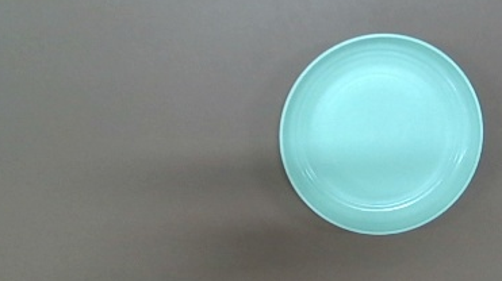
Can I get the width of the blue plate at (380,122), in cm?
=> Roughly 19.6 centimetres
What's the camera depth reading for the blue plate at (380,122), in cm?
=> Roughly 52.4 centimetres
